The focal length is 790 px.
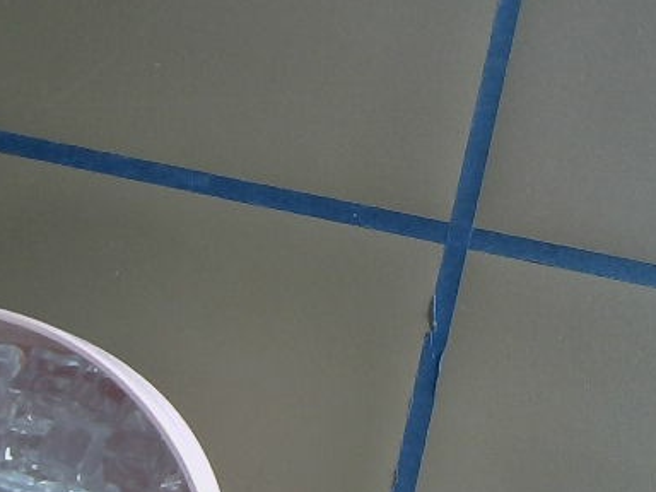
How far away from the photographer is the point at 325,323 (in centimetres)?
35.5

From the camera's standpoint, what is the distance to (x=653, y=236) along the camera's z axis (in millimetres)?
334

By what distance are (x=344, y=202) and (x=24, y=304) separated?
0.155 meters

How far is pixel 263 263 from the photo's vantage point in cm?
36.1

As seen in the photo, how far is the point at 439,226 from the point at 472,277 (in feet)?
0.089

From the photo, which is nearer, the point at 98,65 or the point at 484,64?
the point at 484,64

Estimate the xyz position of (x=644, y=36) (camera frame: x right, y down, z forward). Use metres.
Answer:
(0.141, -0.093, 0.342)

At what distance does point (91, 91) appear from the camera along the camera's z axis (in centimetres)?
38.2

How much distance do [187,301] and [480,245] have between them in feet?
0.444

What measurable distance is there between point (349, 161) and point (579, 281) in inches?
4.56

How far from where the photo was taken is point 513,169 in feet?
1.138

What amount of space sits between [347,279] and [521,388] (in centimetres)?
9.1

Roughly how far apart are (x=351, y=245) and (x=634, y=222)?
0.413 ft

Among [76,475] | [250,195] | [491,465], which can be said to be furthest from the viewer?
[250,195]

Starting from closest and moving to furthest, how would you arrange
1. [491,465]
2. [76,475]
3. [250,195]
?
[76,475] < [491,465] < [250,195]

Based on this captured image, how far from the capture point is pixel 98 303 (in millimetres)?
373

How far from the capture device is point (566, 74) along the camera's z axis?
346 millimetres

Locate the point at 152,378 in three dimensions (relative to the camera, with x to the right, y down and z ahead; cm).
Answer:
(-7.9, 6.0, 36.6)

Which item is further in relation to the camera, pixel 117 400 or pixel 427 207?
pixel 427 207

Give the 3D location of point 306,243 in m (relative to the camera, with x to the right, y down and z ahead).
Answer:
(-0.009, -0.001, 0.359)

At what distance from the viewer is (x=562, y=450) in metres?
0.334

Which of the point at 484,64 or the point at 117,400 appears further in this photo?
the point at 484,64

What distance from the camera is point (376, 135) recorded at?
35.8 cm
